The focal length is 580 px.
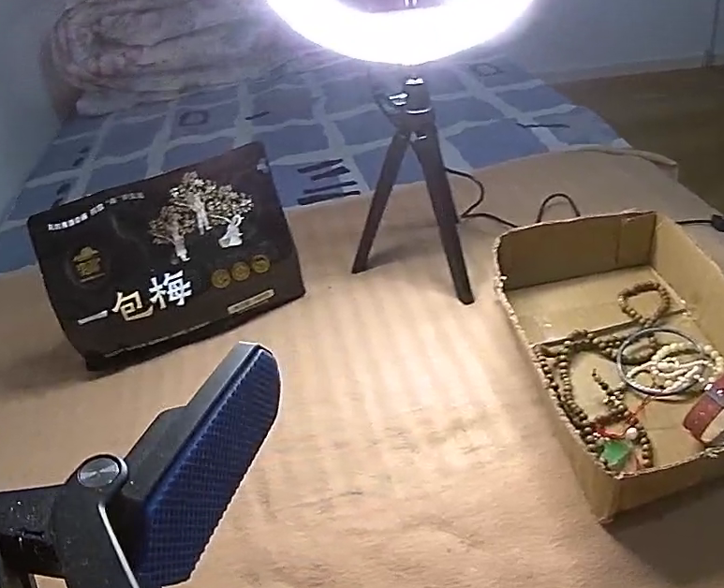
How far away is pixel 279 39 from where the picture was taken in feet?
3.672

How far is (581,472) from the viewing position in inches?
13.34

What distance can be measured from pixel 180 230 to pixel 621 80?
5.968 feet

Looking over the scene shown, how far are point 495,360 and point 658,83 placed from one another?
1.757m

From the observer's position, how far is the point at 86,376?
1.646 feet

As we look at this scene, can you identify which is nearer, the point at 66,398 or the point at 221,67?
the point at 66,398

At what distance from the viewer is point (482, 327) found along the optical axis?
0.492 metres

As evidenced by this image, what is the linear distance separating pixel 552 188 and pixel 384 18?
0.332 m

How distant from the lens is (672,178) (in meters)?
0.649

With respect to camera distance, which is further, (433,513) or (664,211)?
(664,211)

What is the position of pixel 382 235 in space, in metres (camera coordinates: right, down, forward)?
(0.022, -0.063, 0.627)

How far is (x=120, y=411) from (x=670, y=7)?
2.122 meters

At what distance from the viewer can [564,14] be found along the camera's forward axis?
1.668m

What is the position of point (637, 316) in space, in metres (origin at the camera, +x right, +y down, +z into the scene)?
(0.227, 0.024, 0.445)

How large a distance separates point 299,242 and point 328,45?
255mm

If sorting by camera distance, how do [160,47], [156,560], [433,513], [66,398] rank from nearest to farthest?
[156,560] < [433,513] < [66,398] < [160,47]

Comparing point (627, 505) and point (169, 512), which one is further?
point (627, 505)

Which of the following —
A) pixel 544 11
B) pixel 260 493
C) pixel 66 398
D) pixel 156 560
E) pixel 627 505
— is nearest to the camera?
pixel 156 560

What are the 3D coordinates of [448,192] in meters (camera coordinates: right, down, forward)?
(0.077, -0.091, 0.506)

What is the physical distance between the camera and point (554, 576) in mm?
309

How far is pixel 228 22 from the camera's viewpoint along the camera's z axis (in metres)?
1.077

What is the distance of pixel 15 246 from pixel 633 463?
2.687 feet

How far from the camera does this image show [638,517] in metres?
0.324
